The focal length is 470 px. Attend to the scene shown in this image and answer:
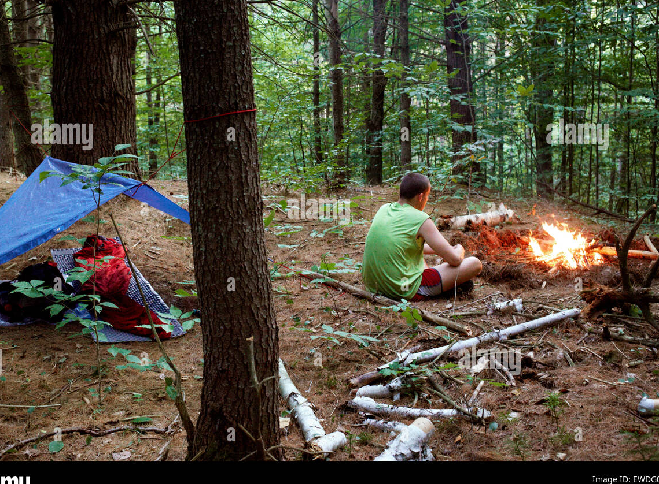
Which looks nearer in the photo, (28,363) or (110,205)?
(28,363)

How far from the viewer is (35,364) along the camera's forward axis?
3.33 metres

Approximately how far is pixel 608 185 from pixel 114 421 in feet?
53.5

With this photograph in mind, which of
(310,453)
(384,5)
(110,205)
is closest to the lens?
(310,453)

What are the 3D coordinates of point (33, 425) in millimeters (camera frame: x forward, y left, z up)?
(2624, 1667, -1033)

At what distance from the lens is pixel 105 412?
2.82m

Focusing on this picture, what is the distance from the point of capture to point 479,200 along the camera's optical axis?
27.0ft

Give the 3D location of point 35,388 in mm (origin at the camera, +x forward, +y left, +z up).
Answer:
(3028, 1910, -952)

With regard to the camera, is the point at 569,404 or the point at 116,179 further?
the point at 116,179

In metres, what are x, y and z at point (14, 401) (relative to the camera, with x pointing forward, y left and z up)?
(2.87, 1.94, -0.98)

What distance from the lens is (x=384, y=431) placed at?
251 cm

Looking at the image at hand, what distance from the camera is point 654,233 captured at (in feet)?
22.0

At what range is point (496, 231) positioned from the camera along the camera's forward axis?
620 centimetres

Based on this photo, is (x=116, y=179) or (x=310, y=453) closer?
(x=310, y=453)

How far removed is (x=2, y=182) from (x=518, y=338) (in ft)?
24.7

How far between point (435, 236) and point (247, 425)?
2.76 meters

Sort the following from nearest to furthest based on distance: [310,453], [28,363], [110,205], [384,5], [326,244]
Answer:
1. [310,453]
2. [28,363]
3. [110,205]
4. [326,244]
5. [384,5]

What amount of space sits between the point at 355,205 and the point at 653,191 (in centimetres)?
636

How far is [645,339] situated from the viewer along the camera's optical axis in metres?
3.15

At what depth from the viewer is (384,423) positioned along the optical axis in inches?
98.7

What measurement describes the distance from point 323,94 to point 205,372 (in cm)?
1015

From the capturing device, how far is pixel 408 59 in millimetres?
10428
